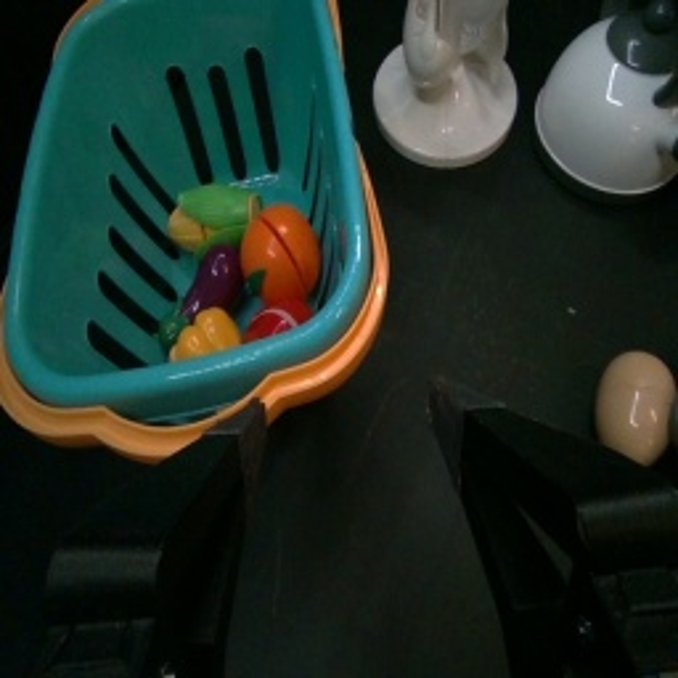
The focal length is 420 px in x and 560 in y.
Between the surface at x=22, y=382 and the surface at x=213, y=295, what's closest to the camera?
the surface at x=22, y=382
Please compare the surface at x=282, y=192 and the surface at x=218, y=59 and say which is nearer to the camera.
the surface at x=218, y=59
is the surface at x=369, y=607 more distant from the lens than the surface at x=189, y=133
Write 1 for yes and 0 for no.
0
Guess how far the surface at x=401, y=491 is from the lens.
0.293 meters
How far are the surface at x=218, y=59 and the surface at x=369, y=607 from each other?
0.336 meters
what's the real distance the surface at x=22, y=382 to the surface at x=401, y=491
0.227 meters
